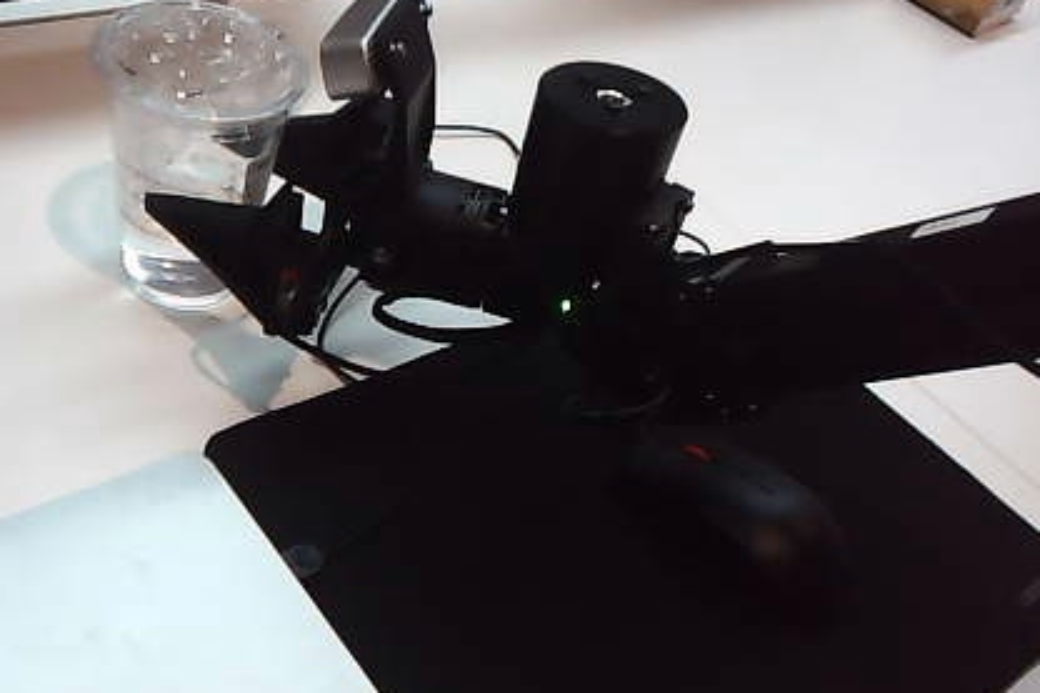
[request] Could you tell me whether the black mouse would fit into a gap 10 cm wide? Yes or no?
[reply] Yes
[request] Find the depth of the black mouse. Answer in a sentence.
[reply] From the lens, the black mouse is about 50.8 cm away.
